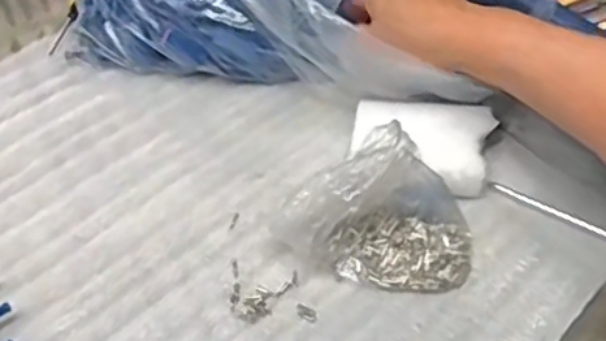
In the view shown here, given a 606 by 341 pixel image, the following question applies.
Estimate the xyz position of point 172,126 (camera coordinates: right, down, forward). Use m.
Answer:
(-0.088, -0.029, 0.486)

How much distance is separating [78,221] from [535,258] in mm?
267

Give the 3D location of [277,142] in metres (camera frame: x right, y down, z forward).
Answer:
(-0.016, -0.018, 0.471)

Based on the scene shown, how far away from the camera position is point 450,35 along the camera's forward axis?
39.2cm

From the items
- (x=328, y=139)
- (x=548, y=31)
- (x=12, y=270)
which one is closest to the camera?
(x=548, y=31)

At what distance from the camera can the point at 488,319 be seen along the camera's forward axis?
0.375 m

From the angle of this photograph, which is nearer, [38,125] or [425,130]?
[425,130]

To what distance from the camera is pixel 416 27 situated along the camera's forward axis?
401 millimetres

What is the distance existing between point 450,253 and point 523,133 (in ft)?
0.398

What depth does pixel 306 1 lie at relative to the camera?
412 mm

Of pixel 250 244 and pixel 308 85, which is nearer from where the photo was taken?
pixel 250 244

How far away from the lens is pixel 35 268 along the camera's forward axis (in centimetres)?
41.1

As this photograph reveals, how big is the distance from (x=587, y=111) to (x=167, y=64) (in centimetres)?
28.9

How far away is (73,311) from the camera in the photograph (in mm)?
392

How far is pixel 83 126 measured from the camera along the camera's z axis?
491 mm

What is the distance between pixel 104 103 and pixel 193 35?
80 mm

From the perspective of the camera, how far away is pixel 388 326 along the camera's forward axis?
1.235ft

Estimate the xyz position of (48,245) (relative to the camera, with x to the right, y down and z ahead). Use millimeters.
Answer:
(-149, 44, 424)

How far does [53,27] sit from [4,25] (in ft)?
0.142

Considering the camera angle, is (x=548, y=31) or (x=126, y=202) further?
(x=126, y=202)

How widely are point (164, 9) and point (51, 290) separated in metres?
0.198

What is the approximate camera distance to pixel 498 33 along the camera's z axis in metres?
0.382

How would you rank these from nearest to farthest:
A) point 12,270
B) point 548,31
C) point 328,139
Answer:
point 548,31, point 12,270, point 328,139
